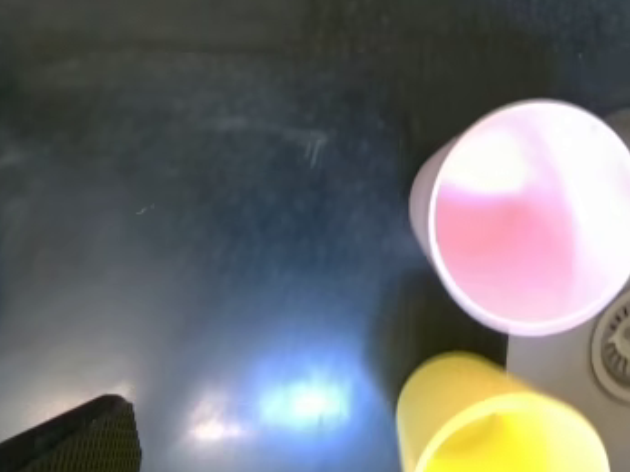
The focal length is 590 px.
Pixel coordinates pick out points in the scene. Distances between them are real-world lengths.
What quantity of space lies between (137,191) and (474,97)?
15.1 centimetres

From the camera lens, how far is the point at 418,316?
0.268 meters

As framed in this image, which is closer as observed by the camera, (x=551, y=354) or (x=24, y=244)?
(x=24, y=244)

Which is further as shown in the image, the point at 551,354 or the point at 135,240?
the point at 551,354

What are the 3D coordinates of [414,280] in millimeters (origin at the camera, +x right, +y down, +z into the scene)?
(46, 21, 267)

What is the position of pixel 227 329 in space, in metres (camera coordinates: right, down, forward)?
(-0.037, 0.041, 0.259)

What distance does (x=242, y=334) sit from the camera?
26.0 centimetres

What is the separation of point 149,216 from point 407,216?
4.31 inches

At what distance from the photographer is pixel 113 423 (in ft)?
0.315

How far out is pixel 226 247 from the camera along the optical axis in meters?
0.256

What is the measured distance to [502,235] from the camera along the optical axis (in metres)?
0.258

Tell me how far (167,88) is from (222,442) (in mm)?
152

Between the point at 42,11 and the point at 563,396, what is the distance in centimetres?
28.7

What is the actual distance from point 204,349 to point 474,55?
17.6 centimetres

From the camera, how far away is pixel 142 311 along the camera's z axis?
9.99 inches

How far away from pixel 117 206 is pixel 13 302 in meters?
0.056

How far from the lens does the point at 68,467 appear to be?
0.272 feet

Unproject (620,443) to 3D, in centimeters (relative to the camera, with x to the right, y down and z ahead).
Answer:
(16.2, 11.0, 29.0)

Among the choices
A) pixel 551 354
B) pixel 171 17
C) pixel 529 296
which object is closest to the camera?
pixel 529 296

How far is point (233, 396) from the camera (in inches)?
10.31

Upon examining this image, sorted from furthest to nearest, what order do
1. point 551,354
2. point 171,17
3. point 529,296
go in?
point 551,354 > point 171,17 > point 529,296

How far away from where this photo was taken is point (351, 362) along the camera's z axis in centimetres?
26.7

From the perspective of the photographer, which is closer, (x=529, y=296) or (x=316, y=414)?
(x=529, y=296)
